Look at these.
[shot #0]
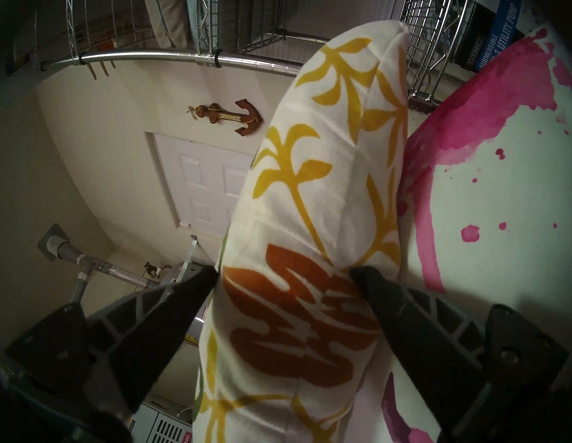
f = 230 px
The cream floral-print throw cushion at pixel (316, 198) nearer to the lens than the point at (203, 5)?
yes
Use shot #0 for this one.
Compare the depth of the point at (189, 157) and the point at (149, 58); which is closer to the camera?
point at (149, 58)
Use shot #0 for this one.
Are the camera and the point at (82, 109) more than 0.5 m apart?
yes
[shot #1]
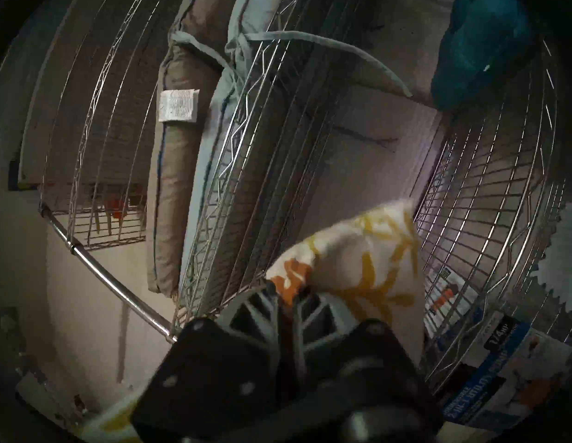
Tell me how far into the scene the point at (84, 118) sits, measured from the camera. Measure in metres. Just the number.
0.558
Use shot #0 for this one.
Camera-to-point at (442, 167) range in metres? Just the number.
0.121
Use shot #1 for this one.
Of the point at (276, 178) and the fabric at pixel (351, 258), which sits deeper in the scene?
point at (276, 178)
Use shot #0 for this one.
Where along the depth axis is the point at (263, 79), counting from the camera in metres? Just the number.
0.823
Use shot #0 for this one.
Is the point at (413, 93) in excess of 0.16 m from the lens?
yes
